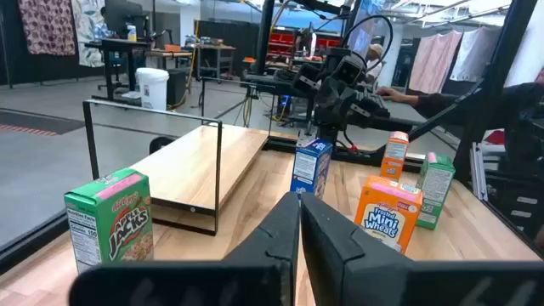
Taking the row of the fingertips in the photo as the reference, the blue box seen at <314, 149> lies above it.
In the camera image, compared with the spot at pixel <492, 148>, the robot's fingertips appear lower.
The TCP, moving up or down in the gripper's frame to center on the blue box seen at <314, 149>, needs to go 0.091 m down.
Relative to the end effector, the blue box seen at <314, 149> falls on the right.
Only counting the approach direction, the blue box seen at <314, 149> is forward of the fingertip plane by 0.336 m.
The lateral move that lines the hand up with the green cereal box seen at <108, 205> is 0.175 m to the left.
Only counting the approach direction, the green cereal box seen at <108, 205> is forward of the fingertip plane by 0.140 m.
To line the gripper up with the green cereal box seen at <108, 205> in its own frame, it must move 0.083 m down.
